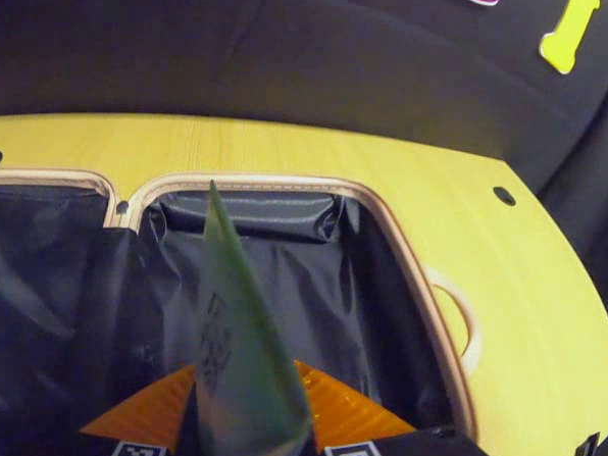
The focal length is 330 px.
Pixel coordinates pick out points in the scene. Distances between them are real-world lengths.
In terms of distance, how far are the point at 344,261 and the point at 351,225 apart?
0.131 feet

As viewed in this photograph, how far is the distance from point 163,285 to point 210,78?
0.30 m

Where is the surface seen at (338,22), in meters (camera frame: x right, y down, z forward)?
(0.054, -0.281, 0.325)

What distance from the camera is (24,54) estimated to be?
0.24 m

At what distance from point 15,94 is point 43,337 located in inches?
16.60

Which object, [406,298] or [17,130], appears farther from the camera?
[17,130]

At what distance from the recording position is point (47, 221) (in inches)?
8.12

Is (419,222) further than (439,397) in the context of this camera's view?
Yes

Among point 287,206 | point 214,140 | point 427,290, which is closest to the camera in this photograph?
point 427,290

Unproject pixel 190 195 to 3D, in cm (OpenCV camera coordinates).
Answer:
(-9.9, -3.2, 27.0)

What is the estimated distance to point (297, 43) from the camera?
1.131ft

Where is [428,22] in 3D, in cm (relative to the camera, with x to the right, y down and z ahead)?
(18.5, -30.5, 33.6)

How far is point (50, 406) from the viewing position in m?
0.12

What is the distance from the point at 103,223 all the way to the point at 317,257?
19.8 cm

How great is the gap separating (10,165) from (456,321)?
59.4cm

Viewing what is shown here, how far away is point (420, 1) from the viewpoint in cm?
30.3

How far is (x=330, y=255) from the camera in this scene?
1.057ft

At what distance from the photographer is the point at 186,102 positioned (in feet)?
1.34

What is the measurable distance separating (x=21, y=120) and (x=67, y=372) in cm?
48.6

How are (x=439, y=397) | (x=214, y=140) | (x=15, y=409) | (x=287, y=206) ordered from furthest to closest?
(x=214, y=140), (x=287, y=206), (x=439, y=397), (x=15, y=409)

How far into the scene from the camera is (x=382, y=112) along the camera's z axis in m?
0.50

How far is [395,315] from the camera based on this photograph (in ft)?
0.80
